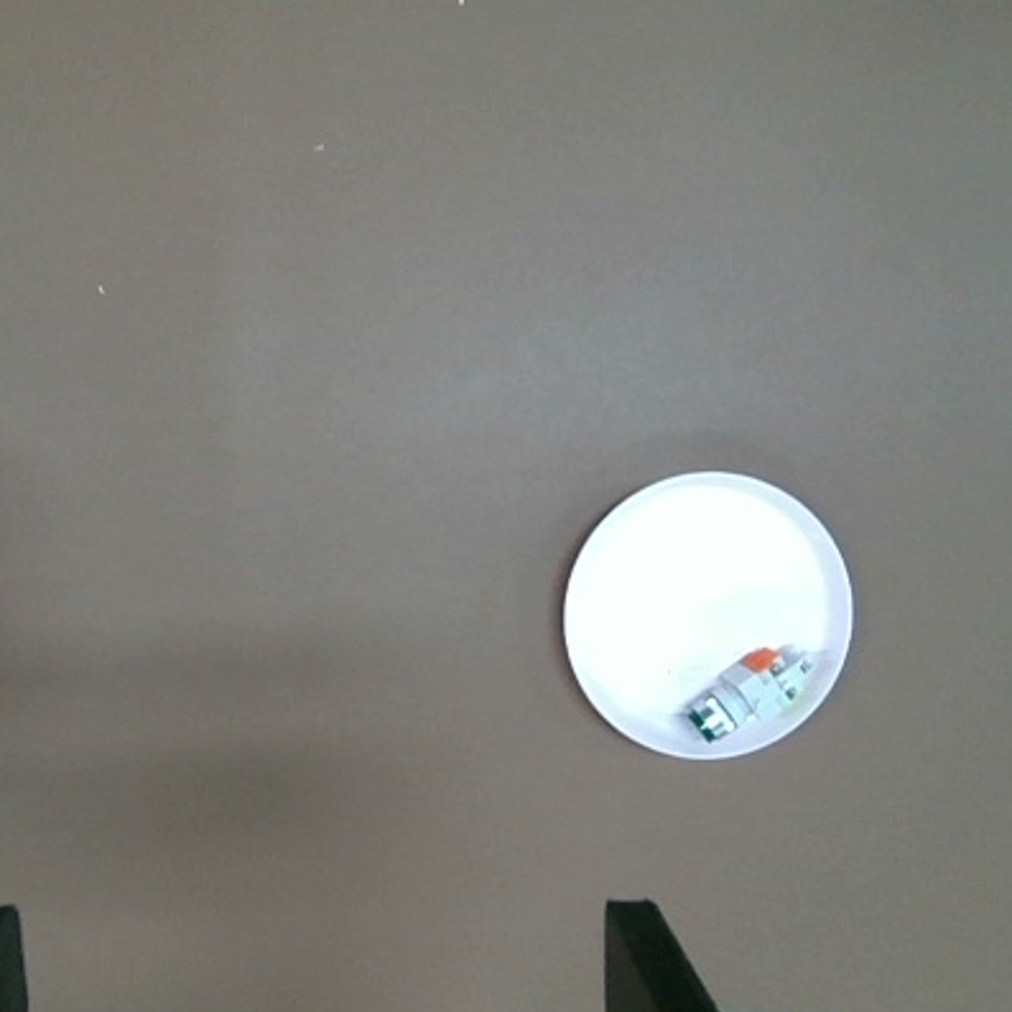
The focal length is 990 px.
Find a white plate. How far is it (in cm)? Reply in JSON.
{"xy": [707, 569], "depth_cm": 63.8}
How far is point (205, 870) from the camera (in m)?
0.665
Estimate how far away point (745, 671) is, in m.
0.631
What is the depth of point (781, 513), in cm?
63.3
